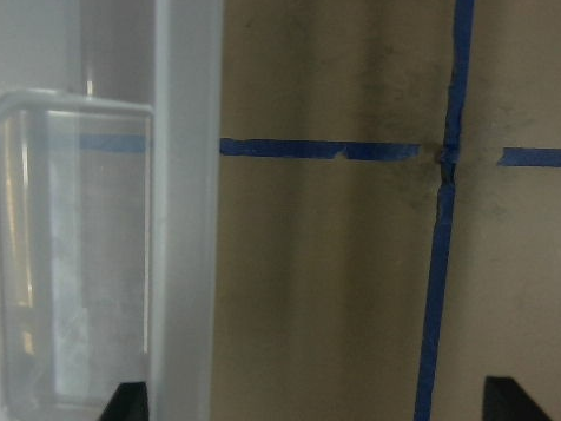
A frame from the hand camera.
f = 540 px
Operator: What's the 3D distance the spot at 496,28 to the spot at 383,333?
Robot: approx 18.5 cm
Operator: what depth is the spot at 383,333 at
Robot: Looks like 33.3 cm.
Operator: How much distance lies between the spot at 355,58 and the spot at 274,96, point to point?
Robot: That's roughly 4.9 cm.
Operator: If I'm looking through this camera, how far away is the spot at 542,91?
Robot: I'd say 29.7 cm.
Operator: Tell me the distance from the viewpoint to the spot at 496,28.
Robot: Close to 29.0 cm.
